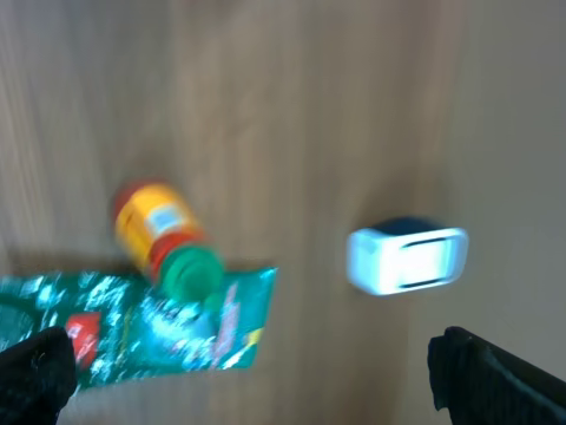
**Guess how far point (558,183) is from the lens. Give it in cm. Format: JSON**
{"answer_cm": 45.5}

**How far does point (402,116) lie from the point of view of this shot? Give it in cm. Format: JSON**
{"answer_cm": 52.5}

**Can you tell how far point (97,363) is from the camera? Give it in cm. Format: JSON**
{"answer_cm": 37.0}

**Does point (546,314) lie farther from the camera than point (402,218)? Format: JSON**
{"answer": false}

